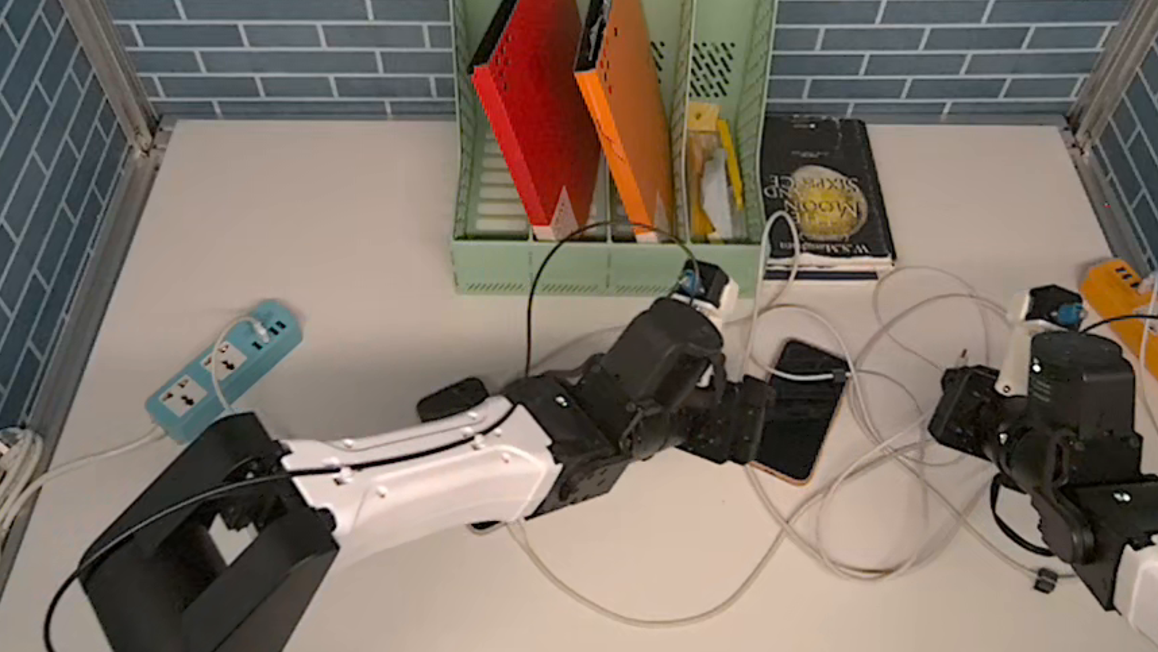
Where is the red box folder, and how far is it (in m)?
(532, 83), 0.860 m
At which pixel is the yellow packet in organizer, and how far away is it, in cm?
(714, 180), 111.8 cm
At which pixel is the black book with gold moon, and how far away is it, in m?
(818, 173), 1.151 m
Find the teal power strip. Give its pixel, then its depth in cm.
(186, 401), 95.5 cm
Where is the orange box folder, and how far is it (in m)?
(618, 77), 0.893 m
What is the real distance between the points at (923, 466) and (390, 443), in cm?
58.4
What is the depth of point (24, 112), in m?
1.020
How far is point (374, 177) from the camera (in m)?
1.198
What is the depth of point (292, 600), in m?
0.455
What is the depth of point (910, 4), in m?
1.136
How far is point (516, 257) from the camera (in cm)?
101.8
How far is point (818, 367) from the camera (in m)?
0.988
